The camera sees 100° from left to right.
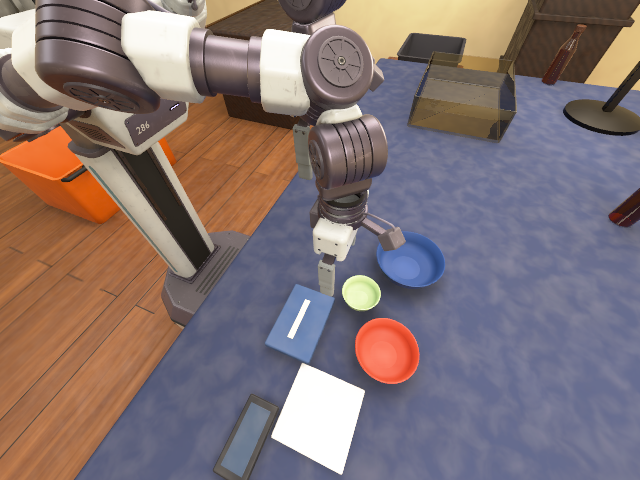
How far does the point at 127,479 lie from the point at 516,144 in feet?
4.529

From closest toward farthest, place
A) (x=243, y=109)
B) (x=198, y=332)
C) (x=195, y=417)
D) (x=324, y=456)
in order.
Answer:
(x=324, y=456) → (x=195, y=417) → (x=198, y=332) → (x=243, y=109)

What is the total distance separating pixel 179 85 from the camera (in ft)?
0.860

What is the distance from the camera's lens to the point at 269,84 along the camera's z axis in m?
0.262

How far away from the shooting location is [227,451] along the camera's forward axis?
0.446m

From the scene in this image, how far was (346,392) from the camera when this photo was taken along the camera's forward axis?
1.651 ft

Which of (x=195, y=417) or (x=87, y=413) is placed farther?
(x=87, y=413)

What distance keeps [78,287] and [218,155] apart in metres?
1.320

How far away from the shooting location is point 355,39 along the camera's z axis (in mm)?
258

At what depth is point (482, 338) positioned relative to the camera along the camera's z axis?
1.855 feet

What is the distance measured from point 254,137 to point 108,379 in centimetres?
198.4

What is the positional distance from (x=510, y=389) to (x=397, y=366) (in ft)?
0.687

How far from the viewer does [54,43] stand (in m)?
0.224

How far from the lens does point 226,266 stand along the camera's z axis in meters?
1.280

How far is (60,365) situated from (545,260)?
76.15 inches

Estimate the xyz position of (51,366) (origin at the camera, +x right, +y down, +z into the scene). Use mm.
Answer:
(-1242, 585, 1256)

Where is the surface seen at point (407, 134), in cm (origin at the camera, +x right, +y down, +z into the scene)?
(33.7, -40.6, 104.5)

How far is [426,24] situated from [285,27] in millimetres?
1394

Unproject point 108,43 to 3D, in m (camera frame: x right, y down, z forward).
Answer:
(-0.183, -0.170, 0.235)

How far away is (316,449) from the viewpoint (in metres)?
0.452

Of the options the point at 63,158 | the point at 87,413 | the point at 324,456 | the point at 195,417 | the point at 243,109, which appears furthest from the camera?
the point at 243,109

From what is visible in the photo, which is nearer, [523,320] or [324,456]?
[324,456]

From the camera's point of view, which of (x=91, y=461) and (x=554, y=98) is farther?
(x=554, y=98)
